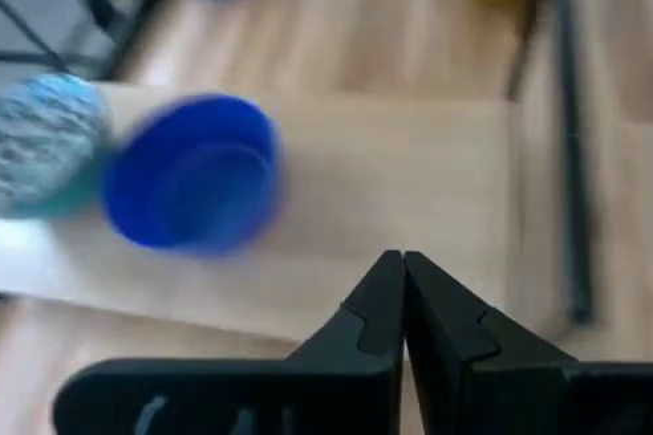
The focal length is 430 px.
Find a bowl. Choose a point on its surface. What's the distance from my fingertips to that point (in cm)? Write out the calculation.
Where the fingertips would meet: pixel (409, 275), depth ≈ 11.0 cm
Bowl: pixel (190, 183), depth ≈ 32.4 cm
Forward = object depth − fingertip depth = 32.4 − 11.0 = 21.4 cm
Right of the fingertips ≈ -14.5 cm
Down from the fingertips ≈ -3.2 cm
Total distance = √(forward² + right² + down²) = √(21.4² + (-14.5)² + (-3.2)²) = 26.0 cm
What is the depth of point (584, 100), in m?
0.374
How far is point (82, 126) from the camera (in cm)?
34.3
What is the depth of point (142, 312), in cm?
28.8
